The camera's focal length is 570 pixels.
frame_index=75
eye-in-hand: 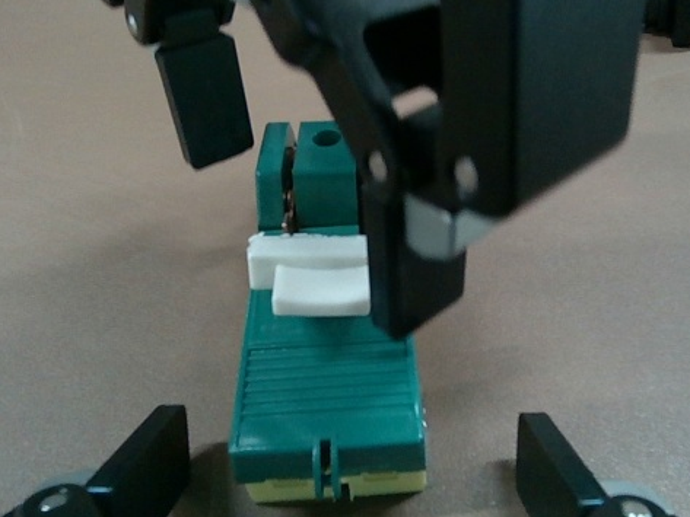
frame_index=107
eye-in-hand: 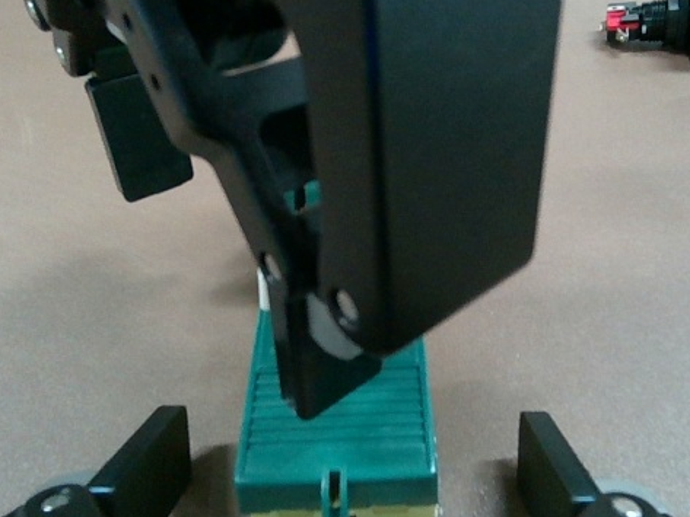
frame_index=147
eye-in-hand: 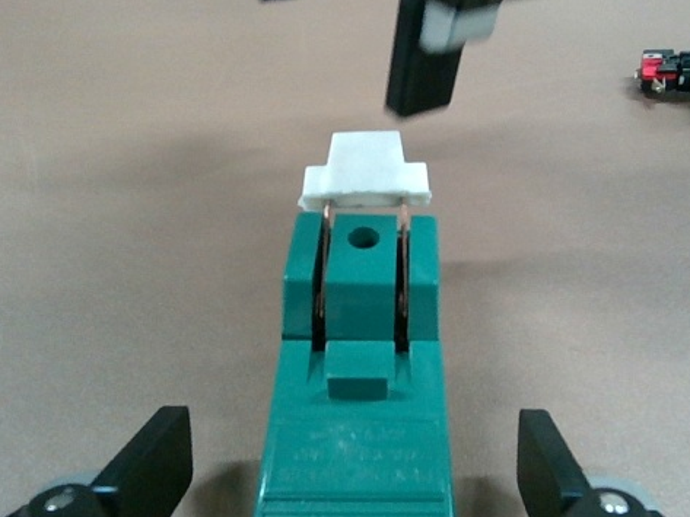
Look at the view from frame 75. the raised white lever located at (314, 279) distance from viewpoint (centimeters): 13.3
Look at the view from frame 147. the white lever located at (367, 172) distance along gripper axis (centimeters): 2.4
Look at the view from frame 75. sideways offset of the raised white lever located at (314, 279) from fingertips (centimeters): 0.7 to the left
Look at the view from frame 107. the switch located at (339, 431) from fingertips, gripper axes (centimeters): 0.1 to the left / 2.1 up / 3.9 back
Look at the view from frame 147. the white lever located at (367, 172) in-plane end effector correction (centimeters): 0.3 to the right / 7.8 up
